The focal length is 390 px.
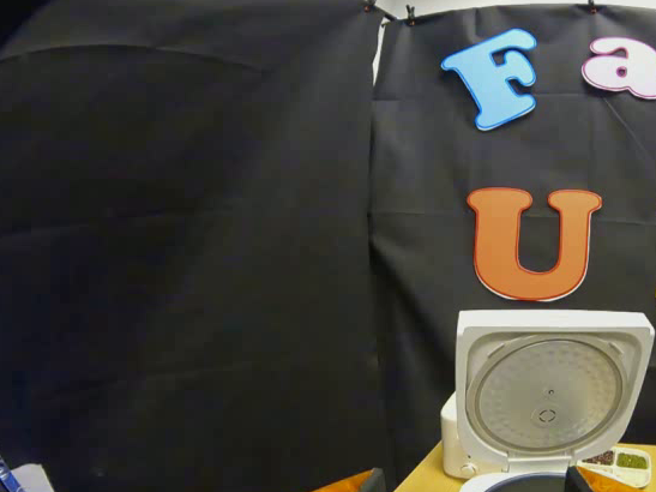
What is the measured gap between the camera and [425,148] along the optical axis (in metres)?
0.95

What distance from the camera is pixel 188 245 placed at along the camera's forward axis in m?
0.71

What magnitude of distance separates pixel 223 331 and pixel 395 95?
0.79m

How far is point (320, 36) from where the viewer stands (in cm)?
87.8

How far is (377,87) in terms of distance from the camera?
3.352 feet

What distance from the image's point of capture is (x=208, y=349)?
2.340 feet

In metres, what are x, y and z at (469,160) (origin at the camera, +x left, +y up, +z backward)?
(-0.331, 0.250, -0.886)

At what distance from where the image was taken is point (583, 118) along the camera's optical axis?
72.9 centimetres

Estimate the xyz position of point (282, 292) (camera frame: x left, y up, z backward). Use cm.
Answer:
(10.0, -10.6, -81.8)

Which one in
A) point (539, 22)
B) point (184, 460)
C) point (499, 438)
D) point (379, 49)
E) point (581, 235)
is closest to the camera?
point (499, 438)

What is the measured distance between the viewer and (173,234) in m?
0.70

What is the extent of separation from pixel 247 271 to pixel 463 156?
1.933 ft

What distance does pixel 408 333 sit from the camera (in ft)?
3.08

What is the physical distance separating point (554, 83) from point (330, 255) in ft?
2.40

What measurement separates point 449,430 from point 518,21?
1174mm

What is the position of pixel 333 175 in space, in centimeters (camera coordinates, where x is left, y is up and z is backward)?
(-0.5, 18.7, -90.7)

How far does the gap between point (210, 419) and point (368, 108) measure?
0.90 m

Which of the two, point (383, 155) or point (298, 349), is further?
point (383, 155)

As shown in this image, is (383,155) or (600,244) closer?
(600,244)

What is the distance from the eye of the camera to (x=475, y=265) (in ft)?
2.82

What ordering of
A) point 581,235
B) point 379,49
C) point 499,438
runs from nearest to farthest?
point 499,438 → point 581,235 → point 379,49

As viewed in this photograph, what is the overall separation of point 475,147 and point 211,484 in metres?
1.07

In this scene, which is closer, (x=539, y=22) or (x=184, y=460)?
(x=184, y=460)
